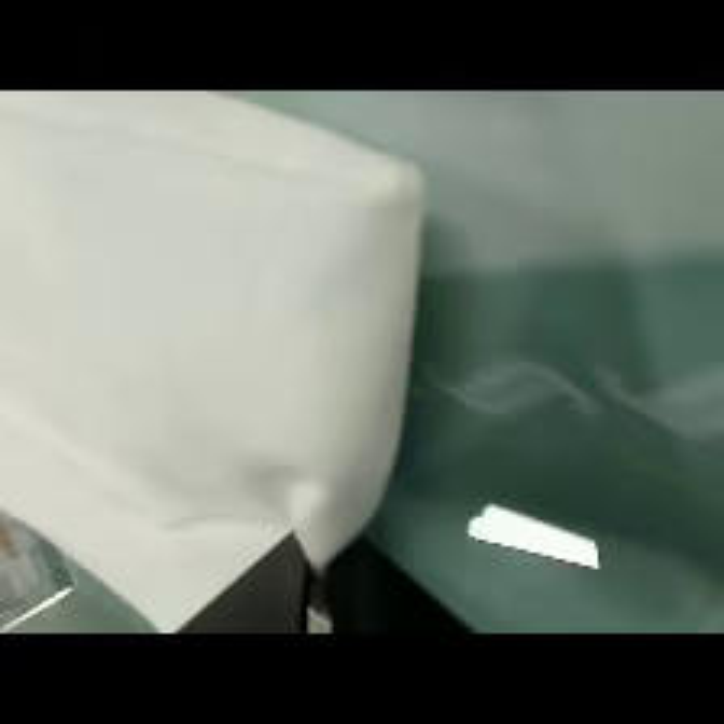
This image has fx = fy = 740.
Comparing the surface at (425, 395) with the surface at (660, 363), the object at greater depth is the surface at (425, 395).
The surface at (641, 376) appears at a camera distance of twelve centimetres.
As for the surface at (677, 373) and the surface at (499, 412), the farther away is the surface at (499, 412).
